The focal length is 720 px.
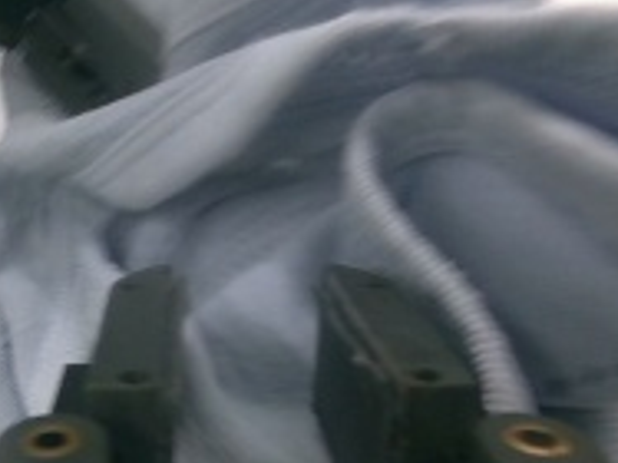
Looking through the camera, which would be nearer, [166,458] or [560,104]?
[166,458]

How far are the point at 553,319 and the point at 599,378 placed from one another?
10mm

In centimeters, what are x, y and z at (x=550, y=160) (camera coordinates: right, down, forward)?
(3.0, -0.9, 9.9)

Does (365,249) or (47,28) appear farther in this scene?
(47,28)

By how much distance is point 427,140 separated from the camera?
4.27 inches

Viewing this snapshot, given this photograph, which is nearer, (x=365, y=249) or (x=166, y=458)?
(x=166, y=458)

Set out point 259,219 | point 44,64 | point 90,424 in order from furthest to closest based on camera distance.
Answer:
1. point 44,64
2. point 259,219
3. point 90,424

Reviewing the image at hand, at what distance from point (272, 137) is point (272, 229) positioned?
17mm

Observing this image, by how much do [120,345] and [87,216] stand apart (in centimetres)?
6.9

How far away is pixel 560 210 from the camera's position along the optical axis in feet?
0.327

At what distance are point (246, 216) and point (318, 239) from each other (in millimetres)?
16

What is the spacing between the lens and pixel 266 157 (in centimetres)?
12.6

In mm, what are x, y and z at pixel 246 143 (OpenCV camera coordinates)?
(-10, -14, 116)

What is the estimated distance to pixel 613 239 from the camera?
0.317 feet

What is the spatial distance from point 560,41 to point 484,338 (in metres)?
0.038

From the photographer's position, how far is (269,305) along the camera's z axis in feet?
0.393

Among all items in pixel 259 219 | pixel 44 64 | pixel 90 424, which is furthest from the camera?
pixel 44 64

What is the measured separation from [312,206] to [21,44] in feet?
0.255

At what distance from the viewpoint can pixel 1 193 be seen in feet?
0.504

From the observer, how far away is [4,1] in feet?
0.476

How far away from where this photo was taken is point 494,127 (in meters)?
0.102

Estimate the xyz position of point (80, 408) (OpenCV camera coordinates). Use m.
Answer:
(-0.025, 0.019, 0.075)

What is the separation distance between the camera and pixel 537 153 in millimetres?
99
